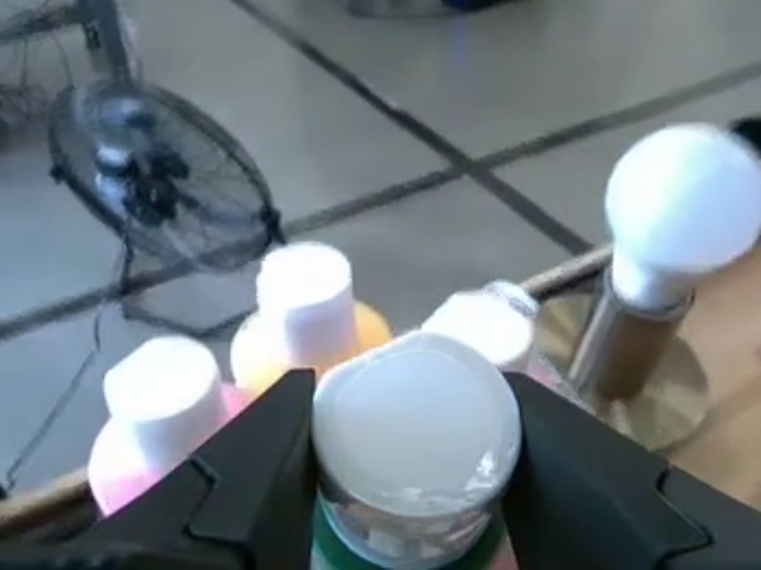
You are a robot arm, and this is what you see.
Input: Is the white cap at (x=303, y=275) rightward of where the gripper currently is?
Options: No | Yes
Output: No
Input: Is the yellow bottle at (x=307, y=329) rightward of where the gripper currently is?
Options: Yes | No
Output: No
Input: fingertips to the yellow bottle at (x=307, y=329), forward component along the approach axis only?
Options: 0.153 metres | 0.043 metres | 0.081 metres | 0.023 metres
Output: 0.081 metres
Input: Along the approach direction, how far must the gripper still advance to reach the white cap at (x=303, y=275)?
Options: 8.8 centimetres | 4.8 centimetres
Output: 8.8 centimetres
